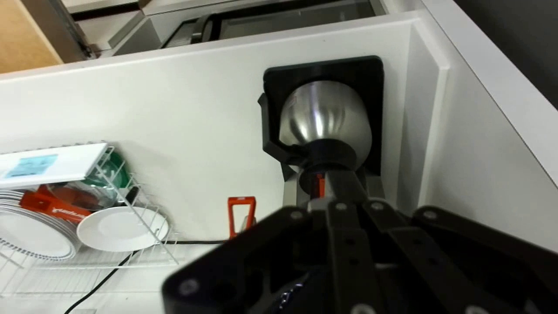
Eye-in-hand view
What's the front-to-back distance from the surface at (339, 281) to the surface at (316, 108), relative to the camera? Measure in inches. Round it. 18
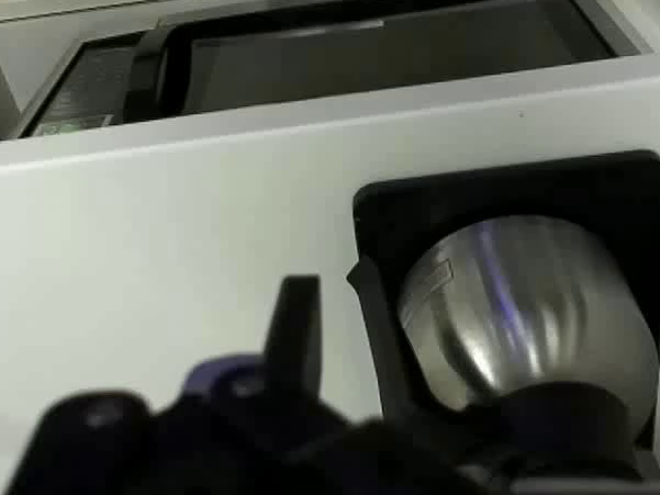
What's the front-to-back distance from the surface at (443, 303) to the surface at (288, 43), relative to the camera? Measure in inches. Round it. 13
